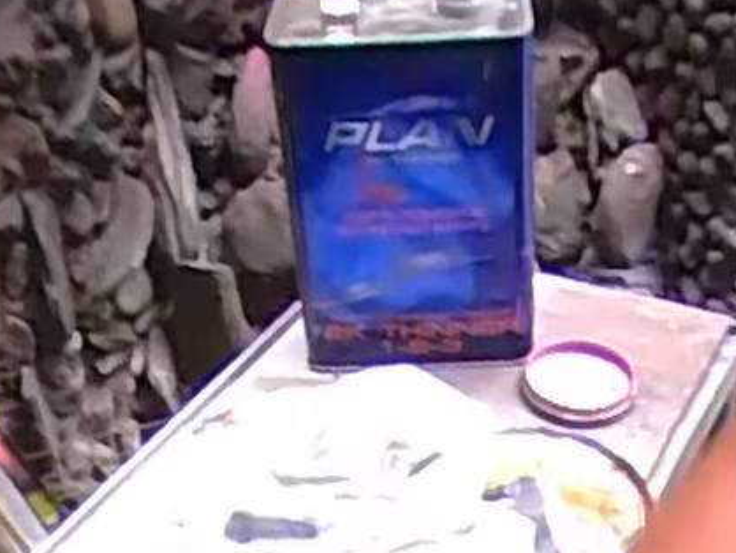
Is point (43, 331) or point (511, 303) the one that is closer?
point (511, 303)

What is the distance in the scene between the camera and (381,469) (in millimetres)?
760

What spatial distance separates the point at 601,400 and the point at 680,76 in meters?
0.98

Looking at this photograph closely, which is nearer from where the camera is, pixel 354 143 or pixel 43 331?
pixel 354 143

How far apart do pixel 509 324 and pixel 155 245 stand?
1.04 meters

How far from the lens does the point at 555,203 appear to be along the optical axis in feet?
6.17

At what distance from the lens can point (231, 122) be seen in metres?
1.92

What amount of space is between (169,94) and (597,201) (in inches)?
25.38

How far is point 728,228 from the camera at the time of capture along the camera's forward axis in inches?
71.85

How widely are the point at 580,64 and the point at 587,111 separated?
74 mm

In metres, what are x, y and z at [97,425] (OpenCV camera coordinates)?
(-0.399, 0.220, 1.873)

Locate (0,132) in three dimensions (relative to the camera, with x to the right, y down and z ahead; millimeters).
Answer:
(-449, -175, 1584)

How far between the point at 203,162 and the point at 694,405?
1201 mm

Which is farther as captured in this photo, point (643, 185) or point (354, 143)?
point (643, 185)

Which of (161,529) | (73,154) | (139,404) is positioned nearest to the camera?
(161,529)

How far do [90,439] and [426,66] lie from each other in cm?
122.6

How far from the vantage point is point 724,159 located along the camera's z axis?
68.31 inches

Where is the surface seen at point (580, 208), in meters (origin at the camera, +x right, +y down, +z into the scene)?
(0.318, -0.102, 1.887)

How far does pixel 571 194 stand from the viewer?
6.152 ft

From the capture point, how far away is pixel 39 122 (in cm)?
165.1

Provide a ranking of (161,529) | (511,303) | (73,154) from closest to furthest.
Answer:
(161,529)
(511,303)
(73,154)

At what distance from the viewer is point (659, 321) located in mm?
929

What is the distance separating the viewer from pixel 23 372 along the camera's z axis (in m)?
1.72
